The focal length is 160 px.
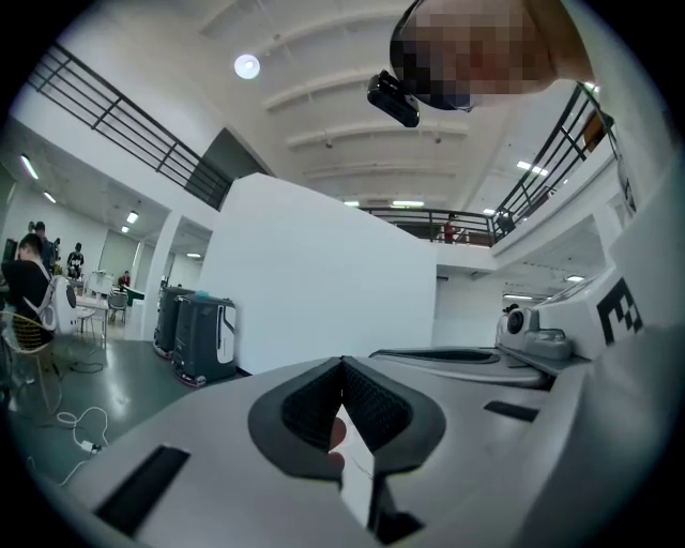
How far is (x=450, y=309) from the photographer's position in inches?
148.11

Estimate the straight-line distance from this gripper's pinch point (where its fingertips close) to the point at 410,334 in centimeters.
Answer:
172.8

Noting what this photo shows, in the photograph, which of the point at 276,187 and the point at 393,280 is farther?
the point at 276,187

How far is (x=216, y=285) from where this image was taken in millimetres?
2556

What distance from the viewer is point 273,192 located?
262.3 centimetres

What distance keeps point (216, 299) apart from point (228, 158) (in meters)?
4.15

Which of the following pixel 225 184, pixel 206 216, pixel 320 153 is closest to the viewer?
pixel 206 216

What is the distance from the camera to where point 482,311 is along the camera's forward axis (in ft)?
11.46

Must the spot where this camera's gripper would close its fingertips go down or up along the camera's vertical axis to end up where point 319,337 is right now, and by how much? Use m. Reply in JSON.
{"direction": "down", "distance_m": 0.680}

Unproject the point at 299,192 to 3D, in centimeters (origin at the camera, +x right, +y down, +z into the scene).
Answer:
(-69.0, -137.8, 242.9)

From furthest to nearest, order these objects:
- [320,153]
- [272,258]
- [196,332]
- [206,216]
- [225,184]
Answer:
[320,153] > [225,184] > [206,216] > [272,258] > [196,332]

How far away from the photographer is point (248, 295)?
2268 mm

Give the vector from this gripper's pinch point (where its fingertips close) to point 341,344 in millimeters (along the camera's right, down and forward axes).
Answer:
(-1, 721, 1647)

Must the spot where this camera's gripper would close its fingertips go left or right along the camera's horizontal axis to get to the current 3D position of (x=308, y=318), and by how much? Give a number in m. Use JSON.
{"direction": "left", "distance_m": 0.407}

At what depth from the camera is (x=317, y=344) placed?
72.19 inches

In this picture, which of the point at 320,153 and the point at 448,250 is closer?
the point at 448,250

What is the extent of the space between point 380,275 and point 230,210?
3.33 meters

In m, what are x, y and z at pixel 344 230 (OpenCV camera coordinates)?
(0.035, -0.588, 2.039)

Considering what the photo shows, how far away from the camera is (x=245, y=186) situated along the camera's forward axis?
2964mm

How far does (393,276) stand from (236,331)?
2.44 meters

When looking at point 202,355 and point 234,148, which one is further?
point 234,148

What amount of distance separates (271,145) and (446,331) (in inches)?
294.45

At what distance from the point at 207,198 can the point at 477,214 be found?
630.6 cm

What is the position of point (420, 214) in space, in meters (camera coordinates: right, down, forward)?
(1.952, -1.530, 3.639)

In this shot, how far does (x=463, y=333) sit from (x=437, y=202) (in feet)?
17.28

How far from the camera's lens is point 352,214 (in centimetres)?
205.8

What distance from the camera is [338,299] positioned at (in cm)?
187.3
